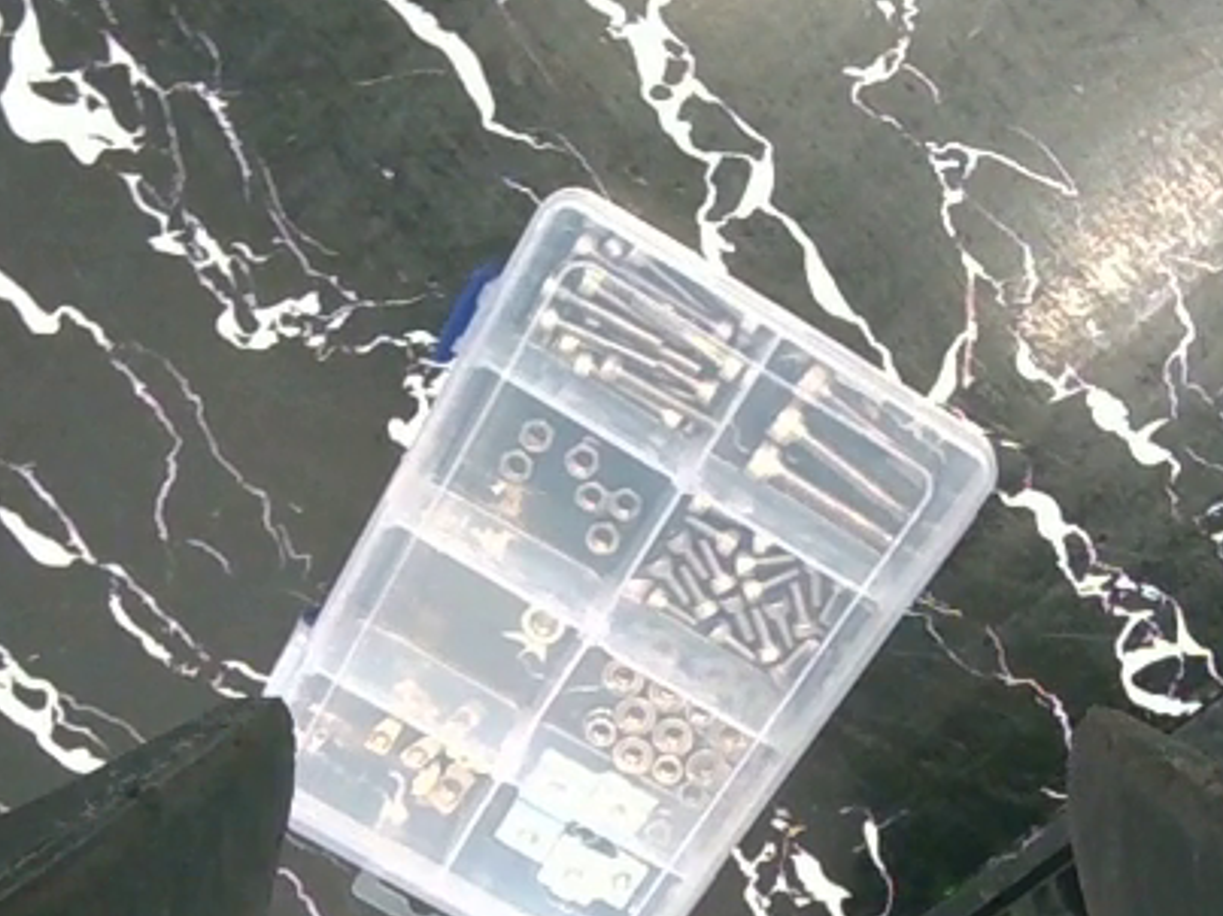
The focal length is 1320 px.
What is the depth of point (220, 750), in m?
0.129
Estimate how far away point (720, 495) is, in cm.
34.5
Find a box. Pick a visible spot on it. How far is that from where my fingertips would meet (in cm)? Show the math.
Where the fingertips would meet: at (671, 730), depth ≈ 14.9 cm
Box: at (684, 498), depth ≈ 34.6 cm
Forward = object depth - fingertip depth = 34.6 - 14.9 = 19.7 cm
Right of the fingertips ≈ 0.0 cm
Down from the fingertips ≈ -3.7 cm
Total distance = √(forward² + right² + down²) = √(19.7² + 0.0² + (-3.7)²) = 20.0 cm
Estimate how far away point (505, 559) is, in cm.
35.6
